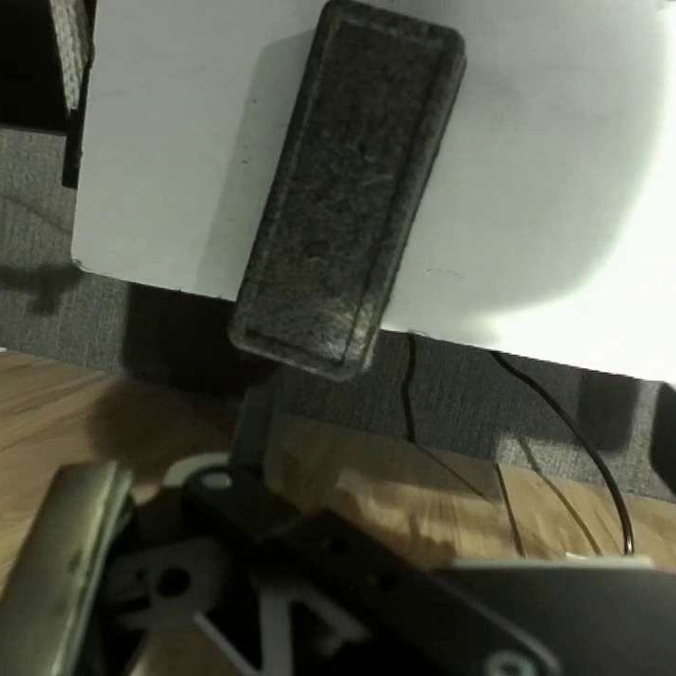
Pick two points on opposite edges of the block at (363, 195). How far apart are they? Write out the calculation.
Physical size ≈ 5.4 cm
Opposite edges: (276, 170), (417, 211)
Size in the image = √((417 − 276)² + (211 − 170)²) = 147 px
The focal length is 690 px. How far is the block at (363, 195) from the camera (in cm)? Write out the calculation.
Depth = focal length × physical size / size in the image = 690 × 5.4 / 147 = 25.3 cm
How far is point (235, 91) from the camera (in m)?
0.274
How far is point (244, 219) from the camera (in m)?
0.278
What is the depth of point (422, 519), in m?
0.869
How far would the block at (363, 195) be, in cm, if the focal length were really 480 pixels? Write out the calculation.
Depth = focal length × physical size / size in the image = 480 × 5.4 / 147 = 17.6 cm
